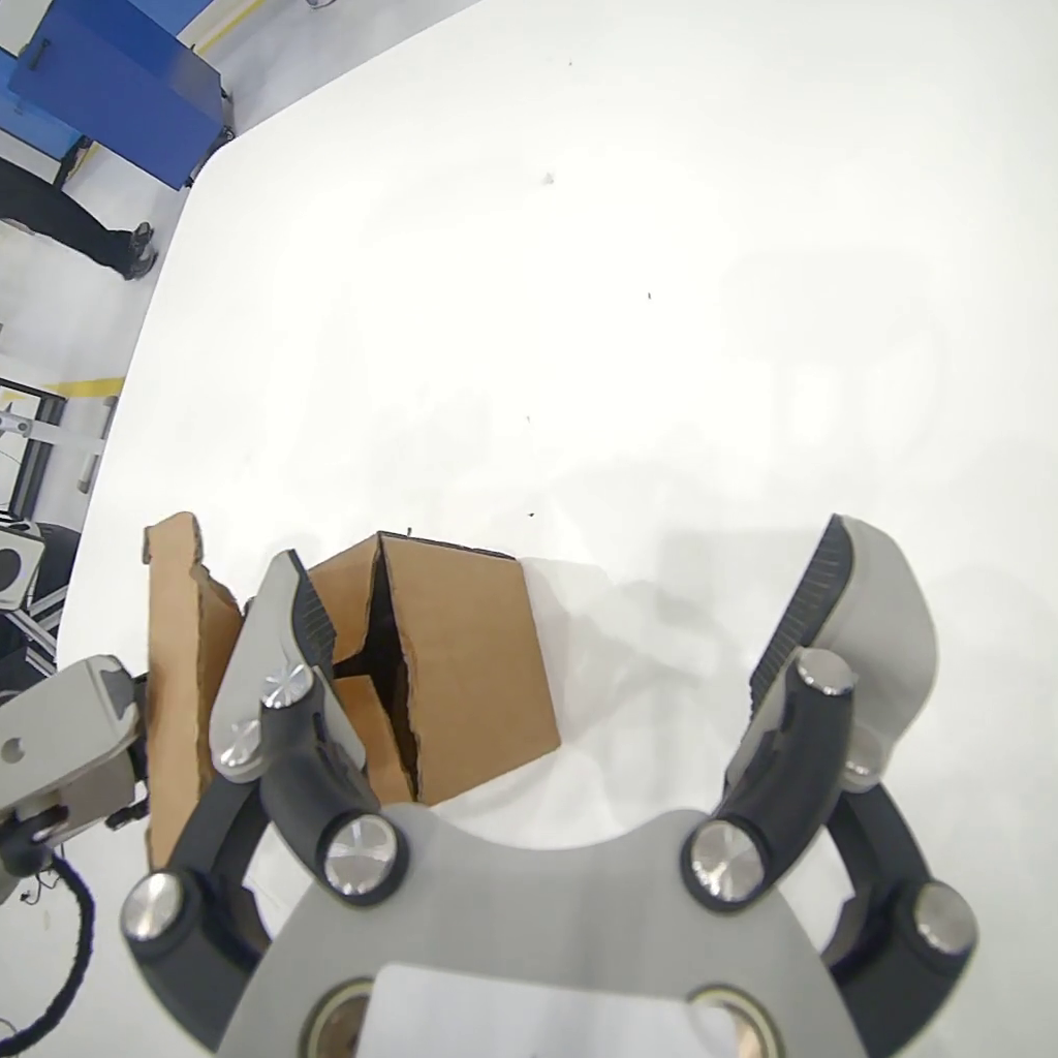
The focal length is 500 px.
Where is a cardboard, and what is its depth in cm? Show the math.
Position in the image: (437, 626)
Edge pixels: (408, 538), (464, 791)
Size in pixels = √((464 − 408)² + (791 − 538)²) = 259 px
Real size ≈ 7.9 cm
Depth = focal length × real size ÷ size in pixels = 500 × 7.9 ÷ 259 = 15.3 cm
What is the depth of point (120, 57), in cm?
212.6
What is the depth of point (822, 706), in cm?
7.6
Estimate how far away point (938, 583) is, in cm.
14.9
